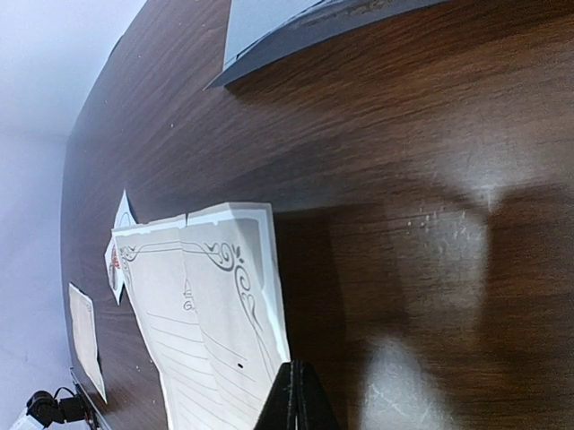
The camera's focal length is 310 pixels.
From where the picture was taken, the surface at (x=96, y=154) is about 41.6 cm away.
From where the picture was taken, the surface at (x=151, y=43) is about 30.3 cm away.
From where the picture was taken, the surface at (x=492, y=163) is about 8.6 cm away.
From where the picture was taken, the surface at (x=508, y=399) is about 7.3 cm away.
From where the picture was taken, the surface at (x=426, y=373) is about 9.5 cm away.
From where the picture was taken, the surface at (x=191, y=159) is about 20.5 cm away.
